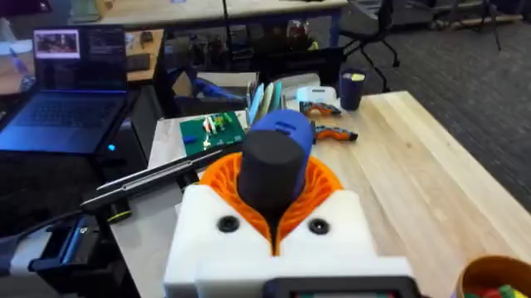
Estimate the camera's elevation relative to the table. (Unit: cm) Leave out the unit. 49.8
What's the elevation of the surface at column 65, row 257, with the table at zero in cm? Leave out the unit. 19.4
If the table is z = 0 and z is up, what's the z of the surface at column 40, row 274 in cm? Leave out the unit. 18.6
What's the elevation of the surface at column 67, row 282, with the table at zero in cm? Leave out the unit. 16.9
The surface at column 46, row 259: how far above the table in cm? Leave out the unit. 19.2
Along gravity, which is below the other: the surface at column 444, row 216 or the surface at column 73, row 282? surface at column 444, row 216
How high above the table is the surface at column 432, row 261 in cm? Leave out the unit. 0.0
